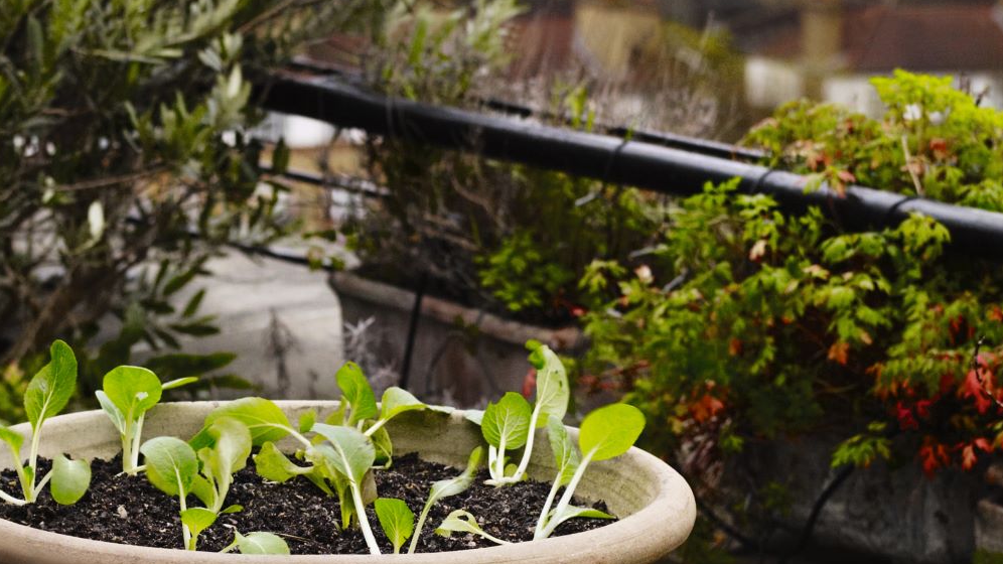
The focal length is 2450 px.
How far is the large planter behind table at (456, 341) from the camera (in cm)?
360.5
